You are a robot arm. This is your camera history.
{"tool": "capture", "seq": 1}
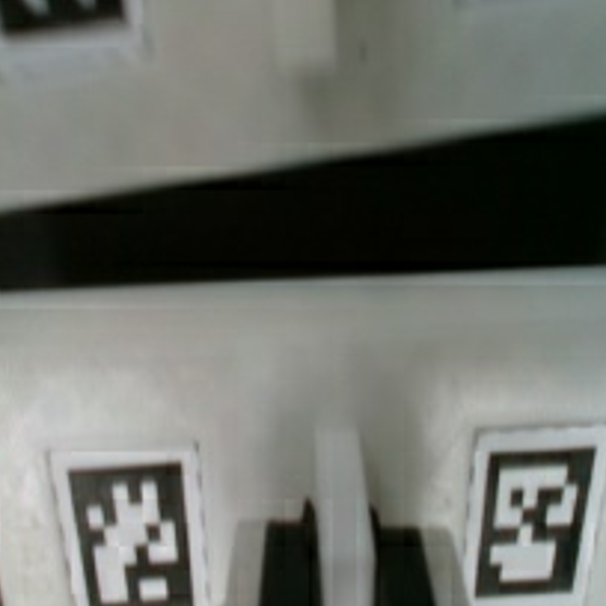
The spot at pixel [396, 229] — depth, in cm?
9.4 cm
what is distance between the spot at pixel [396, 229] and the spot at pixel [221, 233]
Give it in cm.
3.5 cm
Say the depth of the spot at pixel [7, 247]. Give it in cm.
8.9 cm
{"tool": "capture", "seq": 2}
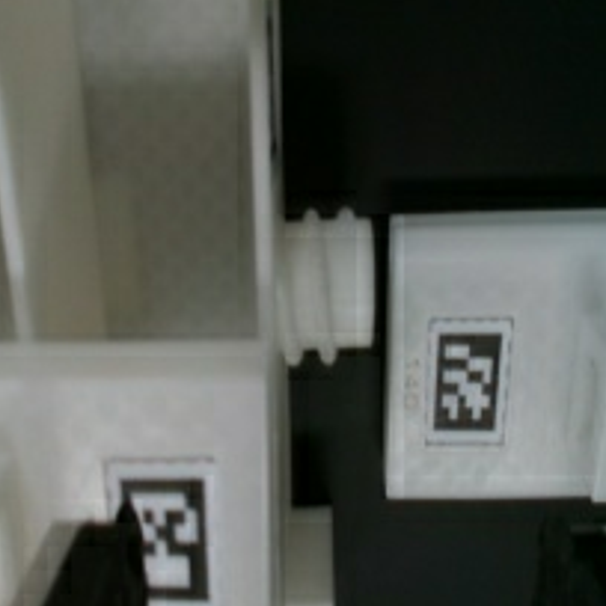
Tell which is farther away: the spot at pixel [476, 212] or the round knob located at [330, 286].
the spot at pixel [476, 212]
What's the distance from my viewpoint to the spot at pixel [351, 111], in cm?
14.8 cm
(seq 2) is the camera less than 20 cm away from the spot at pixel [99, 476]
yes
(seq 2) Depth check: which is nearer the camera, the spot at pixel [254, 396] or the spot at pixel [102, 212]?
the spot at pixel [254, 396]
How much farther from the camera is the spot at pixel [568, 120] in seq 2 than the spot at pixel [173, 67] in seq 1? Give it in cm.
6.7 cm
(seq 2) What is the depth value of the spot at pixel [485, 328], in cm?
14.9 cm
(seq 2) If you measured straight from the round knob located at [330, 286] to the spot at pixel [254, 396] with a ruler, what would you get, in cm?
2.7 cm
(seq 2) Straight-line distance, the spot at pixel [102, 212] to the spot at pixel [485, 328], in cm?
12.6 cm
